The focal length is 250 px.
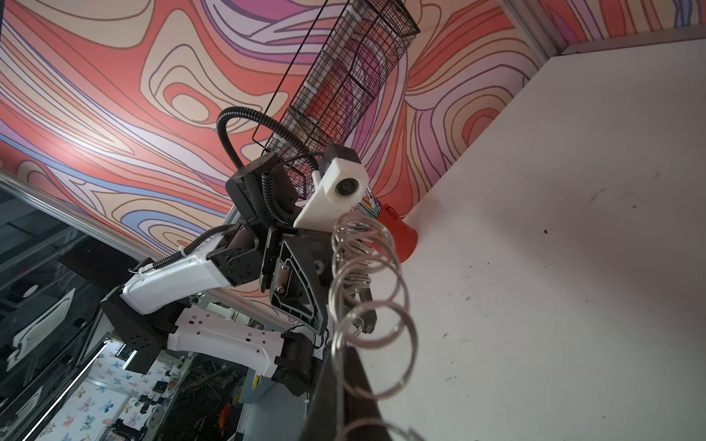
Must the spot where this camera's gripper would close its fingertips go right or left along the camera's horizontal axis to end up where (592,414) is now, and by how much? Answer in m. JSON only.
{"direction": "right", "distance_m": 0.228}

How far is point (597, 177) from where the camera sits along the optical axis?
323 mm

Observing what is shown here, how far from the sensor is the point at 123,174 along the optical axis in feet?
2.088

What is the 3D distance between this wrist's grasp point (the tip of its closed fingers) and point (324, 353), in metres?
0.586

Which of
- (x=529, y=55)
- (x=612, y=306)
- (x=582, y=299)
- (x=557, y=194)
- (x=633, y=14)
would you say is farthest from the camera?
(x=529, y=55)

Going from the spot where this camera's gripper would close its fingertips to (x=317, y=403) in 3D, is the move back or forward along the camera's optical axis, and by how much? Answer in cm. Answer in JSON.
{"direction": "back", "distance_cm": 2.7}

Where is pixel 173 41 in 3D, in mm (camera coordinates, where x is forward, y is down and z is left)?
(520, -352, 354)

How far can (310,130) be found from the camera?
59.1cm

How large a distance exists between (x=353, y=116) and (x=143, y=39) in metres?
0.467

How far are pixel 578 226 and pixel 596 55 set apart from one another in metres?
0.324

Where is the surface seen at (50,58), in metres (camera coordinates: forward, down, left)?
(0.525, -0.321, 0.618)

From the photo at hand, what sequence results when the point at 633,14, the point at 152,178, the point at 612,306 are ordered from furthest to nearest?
the point at 152,178 > the point at 633,14 > the point at 612,306

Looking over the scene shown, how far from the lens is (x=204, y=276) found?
34.6 centimetres

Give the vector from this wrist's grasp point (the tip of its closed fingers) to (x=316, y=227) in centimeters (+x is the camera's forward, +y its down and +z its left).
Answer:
(15.2, -4.4, 2.5)

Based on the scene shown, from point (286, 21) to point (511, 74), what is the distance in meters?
0.517

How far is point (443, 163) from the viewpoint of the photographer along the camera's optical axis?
2.172 ft

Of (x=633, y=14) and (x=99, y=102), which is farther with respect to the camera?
(x=99, y=102)

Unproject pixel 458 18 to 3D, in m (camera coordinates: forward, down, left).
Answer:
(0.529, -0.403, -0.252)

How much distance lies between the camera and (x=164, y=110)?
0.575 m

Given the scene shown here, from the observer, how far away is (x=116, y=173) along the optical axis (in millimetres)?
635

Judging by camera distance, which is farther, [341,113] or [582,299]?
[341,113]

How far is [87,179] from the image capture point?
63.8cm

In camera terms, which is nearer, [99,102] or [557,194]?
[557,194]

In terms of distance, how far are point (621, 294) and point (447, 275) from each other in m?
0.216

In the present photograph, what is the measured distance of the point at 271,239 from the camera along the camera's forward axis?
0.788 feet

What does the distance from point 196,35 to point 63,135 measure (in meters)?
0.410

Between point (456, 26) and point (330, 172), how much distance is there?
0.547 metres
